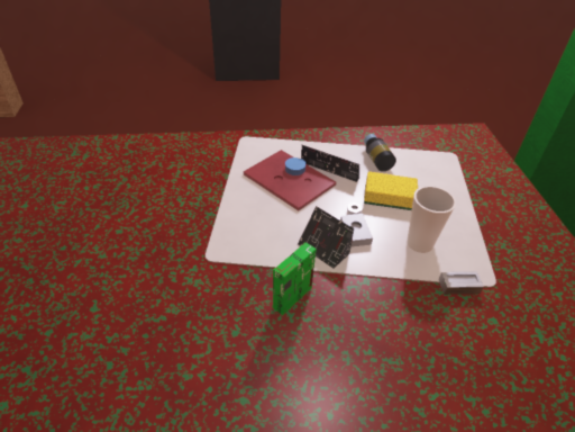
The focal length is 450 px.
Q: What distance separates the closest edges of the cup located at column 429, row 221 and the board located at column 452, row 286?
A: 6.0 centimetres.
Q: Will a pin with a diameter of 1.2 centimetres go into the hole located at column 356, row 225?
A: Yes.
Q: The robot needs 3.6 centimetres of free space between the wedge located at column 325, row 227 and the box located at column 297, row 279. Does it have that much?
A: Yes.
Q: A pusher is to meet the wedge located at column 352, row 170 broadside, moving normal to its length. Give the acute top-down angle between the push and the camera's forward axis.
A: 29 degrees.
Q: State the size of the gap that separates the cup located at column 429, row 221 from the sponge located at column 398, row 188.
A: 6.1 centimetres.
